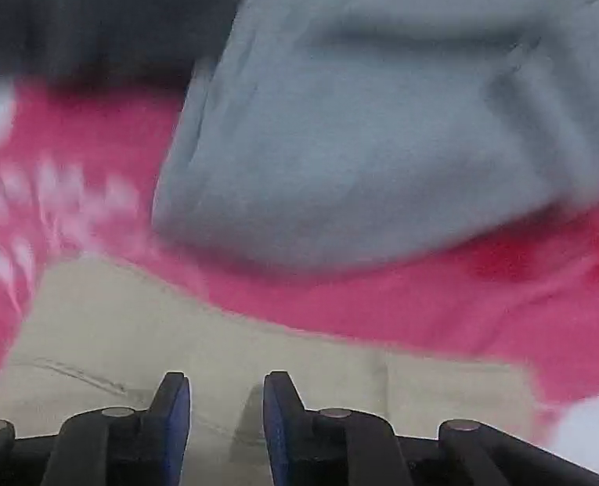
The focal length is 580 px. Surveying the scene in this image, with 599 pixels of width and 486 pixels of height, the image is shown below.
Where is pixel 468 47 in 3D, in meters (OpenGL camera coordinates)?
(0.078, 0.088, -0.250)

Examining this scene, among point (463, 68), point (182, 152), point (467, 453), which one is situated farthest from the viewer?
point (463, 68)

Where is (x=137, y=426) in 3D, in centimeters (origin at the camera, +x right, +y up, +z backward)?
(-2.6, -3.0, -9.0)

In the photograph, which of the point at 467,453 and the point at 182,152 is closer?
the point at 467,453

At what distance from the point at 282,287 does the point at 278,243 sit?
0.018 metres

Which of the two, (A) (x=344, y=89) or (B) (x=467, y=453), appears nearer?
(B) (x=467, y=453)

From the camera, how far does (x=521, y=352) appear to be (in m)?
0.239

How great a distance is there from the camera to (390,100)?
0.769 ft

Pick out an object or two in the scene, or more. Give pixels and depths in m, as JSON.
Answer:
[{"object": "bed", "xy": [587, 307], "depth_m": 0.270}]

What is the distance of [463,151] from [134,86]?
17.2cm

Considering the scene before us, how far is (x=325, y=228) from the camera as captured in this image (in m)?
0.235

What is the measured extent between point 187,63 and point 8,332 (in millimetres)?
157

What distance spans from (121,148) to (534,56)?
196mm

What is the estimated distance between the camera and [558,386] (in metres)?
0.232

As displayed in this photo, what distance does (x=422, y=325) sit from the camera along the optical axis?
0.238m

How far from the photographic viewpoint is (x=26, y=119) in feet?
0.857

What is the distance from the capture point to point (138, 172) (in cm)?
25.4

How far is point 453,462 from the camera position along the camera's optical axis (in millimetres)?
83
